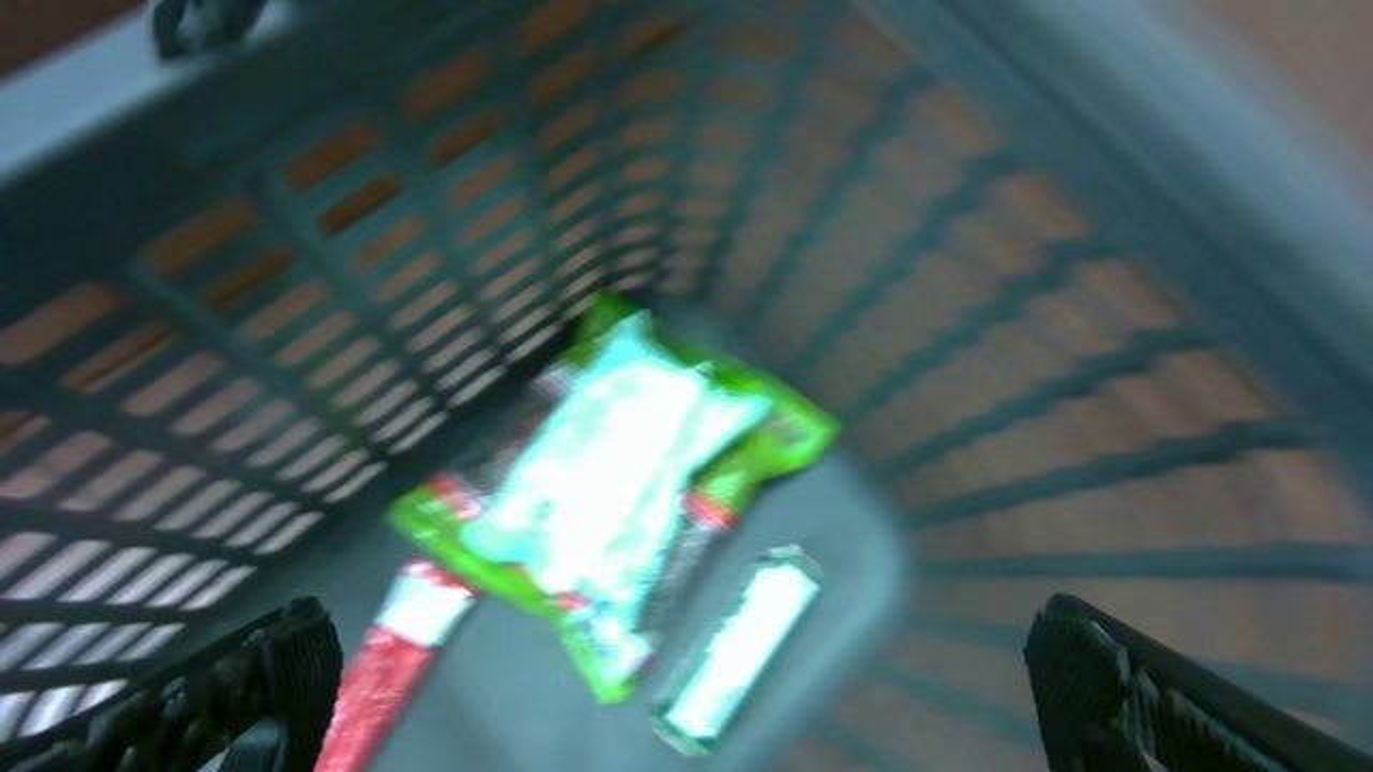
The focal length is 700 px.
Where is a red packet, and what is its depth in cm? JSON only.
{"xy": [432, 599], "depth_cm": 32.3}
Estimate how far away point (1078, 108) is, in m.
0.170
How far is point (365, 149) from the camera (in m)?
0.173
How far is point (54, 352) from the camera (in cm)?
15.3
